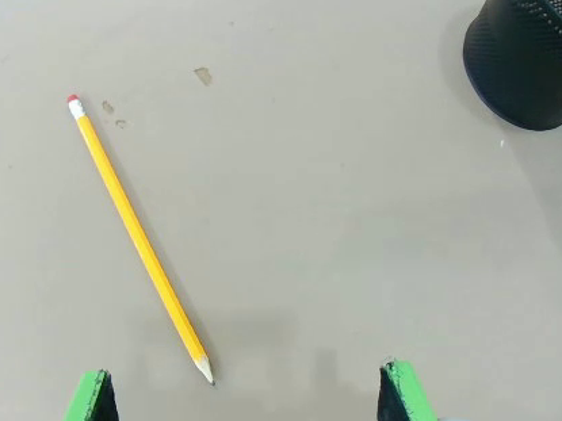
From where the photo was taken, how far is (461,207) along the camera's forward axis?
0.25 meters

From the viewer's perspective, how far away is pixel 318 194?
25.5 centimetres

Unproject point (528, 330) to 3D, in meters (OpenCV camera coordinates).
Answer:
(0.135, 0.062, 0.236)

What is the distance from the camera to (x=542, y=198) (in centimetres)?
24.9

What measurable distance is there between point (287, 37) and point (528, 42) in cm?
13.4

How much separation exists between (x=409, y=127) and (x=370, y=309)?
0.10 m

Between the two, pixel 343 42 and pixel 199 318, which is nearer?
pixel 199 318

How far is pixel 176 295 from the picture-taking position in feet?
0.80

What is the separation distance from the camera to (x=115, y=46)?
0.907ft

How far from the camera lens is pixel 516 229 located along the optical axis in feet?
0.81

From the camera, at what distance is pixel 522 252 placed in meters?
0.24

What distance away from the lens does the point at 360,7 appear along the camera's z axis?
0.896ft

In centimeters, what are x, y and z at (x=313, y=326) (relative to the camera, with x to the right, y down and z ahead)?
(1.7, 5.8, 24.3)

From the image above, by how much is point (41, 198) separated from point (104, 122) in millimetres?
58

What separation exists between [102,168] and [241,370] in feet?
0.43

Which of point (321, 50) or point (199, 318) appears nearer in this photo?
point (199, 318)

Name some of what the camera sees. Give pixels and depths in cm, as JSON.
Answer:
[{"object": "yellow pencil", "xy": [138, 240], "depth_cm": 24.8}]

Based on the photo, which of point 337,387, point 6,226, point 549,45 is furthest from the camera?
point 6,226
